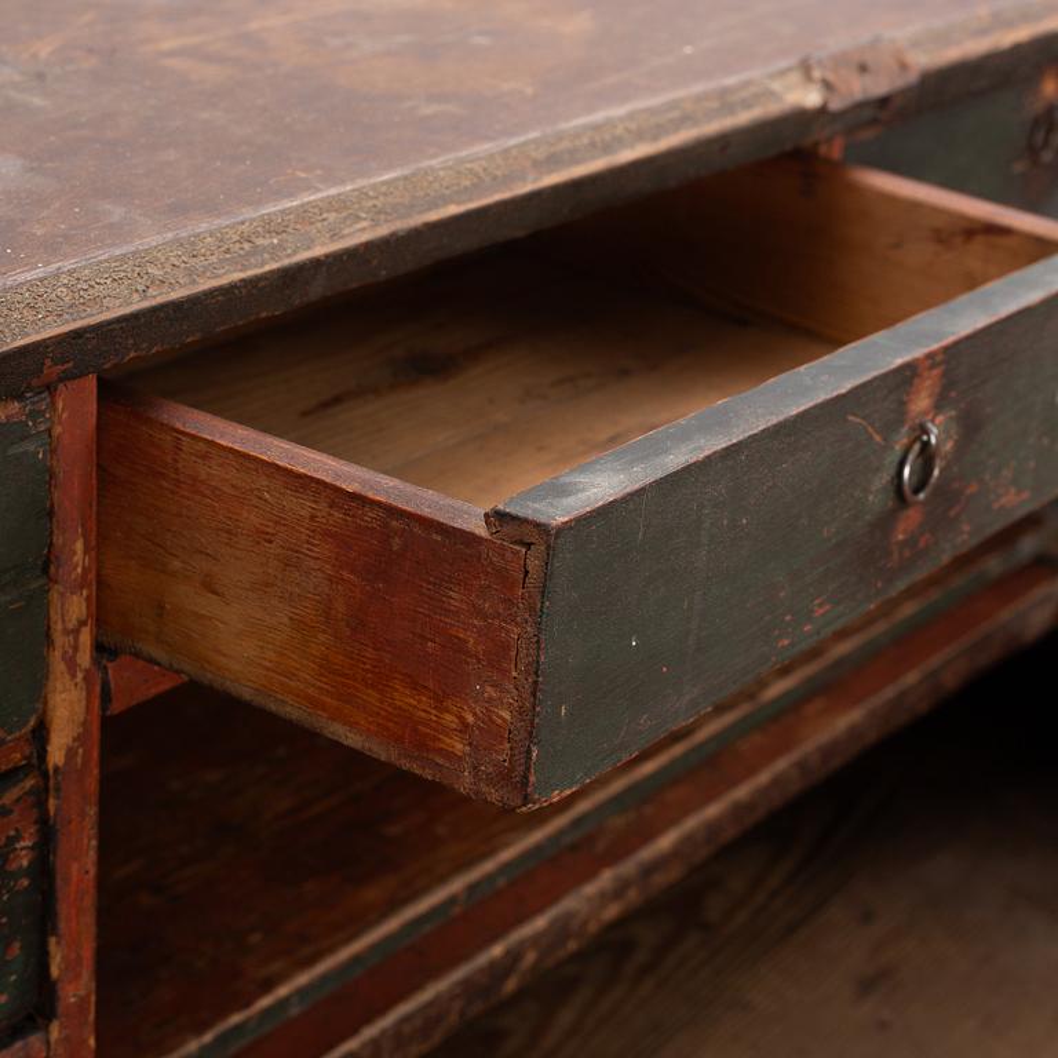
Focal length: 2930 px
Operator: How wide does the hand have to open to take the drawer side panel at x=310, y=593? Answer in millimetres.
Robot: The span of the drawer side panel at x=310, y=593 from edge to edge is 91 millimetres.
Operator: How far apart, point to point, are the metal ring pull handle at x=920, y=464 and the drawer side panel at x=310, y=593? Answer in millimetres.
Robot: Going straight from the metal ring pull handle at x=920, y=464 to the drawer side panel at x=310, y=593 covers 265 millimetres.
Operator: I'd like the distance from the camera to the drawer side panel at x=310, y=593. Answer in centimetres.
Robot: Relative to the camera, the drawer side panel at x=310, y=593 sits at a depth of 105.1 centimetres.
